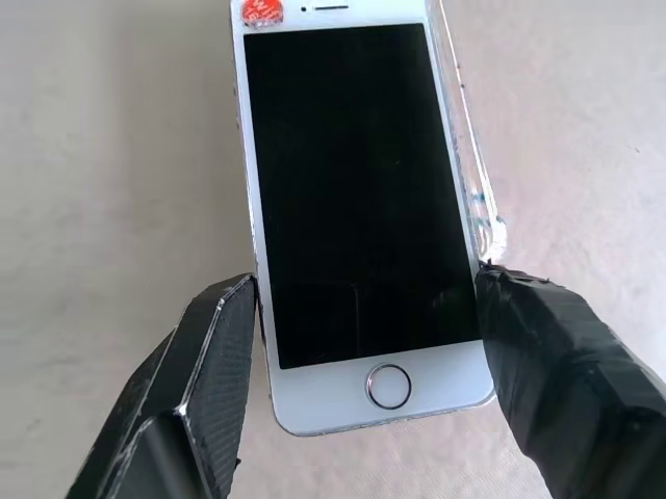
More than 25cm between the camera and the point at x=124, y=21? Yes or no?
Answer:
No
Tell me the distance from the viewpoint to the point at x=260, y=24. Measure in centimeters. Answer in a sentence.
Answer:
The distance from the camera to the point at x=260, y=24 is 11.0cm.
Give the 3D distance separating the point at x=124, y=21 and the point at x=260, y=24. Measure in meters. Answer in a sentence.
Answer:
The distance separating the point at x=124, y=21 and the point at x=260, y=24 is roughly 0.050m.
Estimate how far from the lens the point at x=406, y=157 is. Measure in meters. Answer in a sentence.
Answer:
The depth of the point at x=406, y=157 is 0.105m.
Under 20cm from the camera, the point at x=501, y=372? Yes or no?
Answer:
Yes
